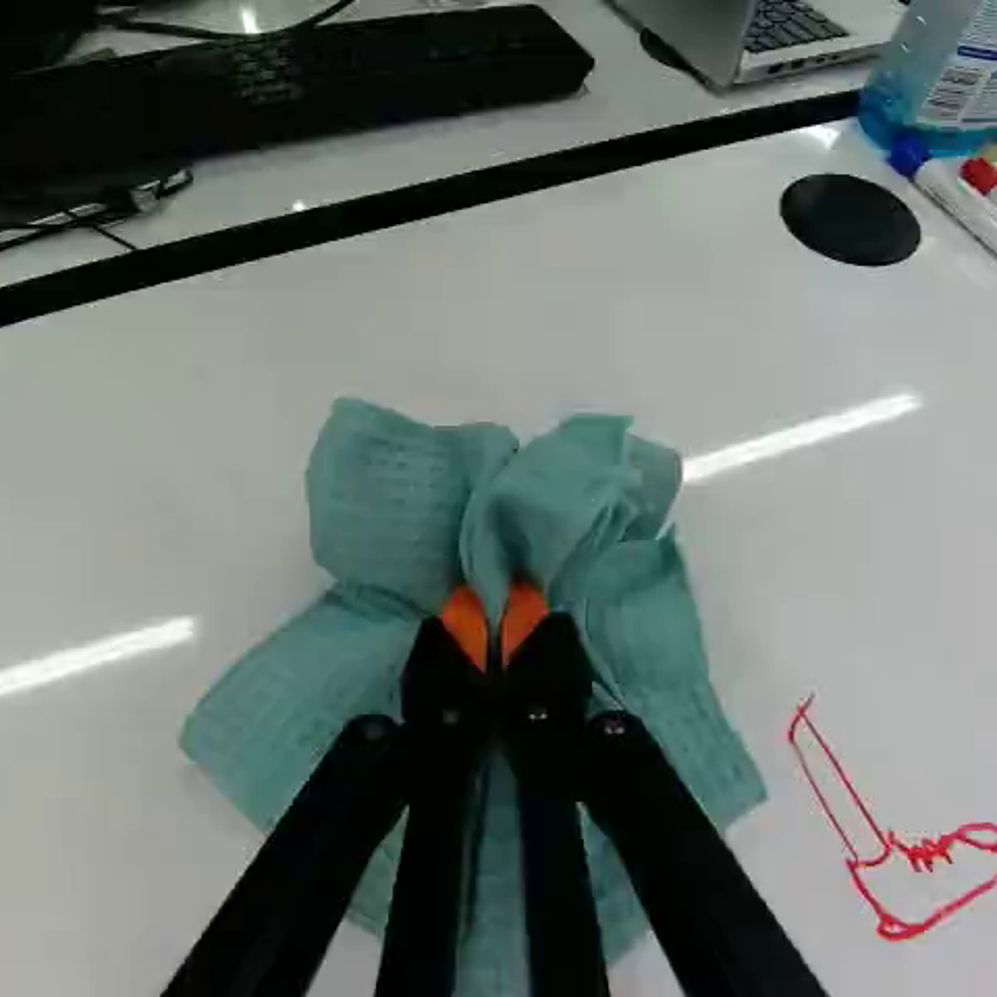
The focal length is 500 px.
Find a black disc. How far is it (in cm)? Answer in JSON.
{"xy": [850, 219], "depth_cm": 32.0}
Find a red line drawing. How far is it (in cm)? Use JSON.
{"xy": [887, 842], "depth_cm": 18.2}
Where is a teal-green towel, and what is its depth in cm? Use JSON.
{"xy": [385, 499], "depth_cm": 17.0}
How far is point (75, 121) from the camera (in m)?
0.313
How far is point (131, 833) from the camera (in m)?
0.180
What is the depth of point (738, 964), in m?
0.077
